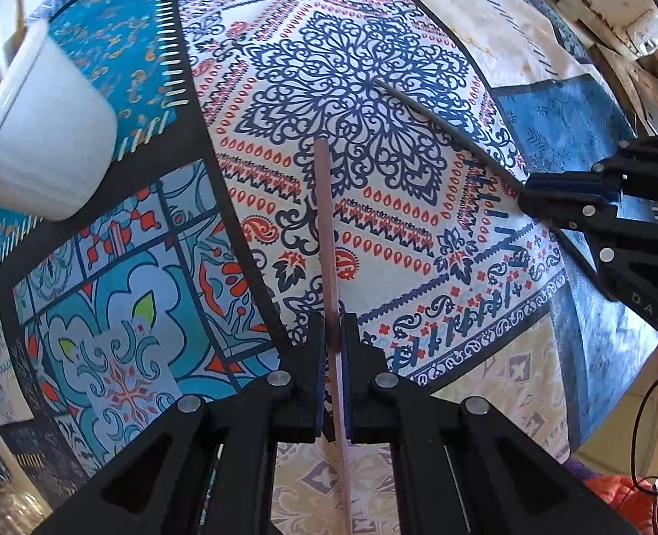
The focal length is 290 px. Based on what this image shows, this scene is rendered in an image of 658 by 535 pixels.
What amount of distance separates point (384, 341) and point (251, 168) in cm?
10.2

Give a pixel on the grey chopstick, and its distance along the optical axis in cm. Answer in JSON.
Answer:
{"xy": [438, 119], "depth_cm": 13.5}

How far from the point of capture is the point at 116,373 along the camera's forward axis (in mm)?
120

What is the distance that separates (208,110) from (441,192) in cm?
12.9

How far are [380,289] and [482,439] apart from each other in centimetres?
8.5

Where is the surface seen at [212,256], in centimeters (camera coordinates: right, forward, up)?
(-5.4, 12.7, 0.5)

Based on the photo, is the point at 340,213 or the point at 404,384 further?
the point at 340,213

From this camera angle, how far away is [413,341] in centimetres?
13.2

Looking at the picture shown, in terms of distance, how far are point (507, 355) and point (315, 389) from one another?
0.385 feet

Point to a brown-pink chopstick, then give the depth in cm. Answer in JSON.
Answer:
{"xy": [328, 228], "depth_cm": 12.8}

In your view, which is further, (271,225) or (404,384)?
(271,225)

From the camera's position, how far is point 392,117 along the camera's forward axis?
5.38 inches

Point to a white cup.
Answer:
[36, 133]

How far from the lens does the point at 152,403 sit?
0.121 m

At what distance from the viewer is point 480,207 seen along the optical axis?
137 millimetres

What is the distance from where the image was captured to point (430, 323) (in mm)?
133

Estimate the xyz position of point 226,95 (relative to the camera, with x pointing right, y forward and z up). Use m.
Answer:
(-0.057, 0.131, 0.092)

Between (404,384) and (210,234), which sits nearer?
(404,384)

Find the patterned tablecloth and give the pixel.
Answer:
(429, 1)

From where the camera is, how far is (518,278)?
137 mm

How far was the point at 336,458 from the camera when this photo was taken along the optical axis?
12.6 centimetres
